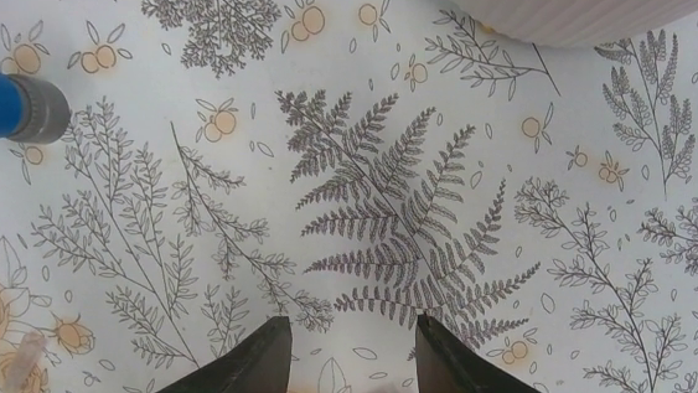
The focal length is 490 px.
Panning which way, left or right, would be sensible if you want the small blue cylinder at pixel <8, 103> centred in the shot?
left
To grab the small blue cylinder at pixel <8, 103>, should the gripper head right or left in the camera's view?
left
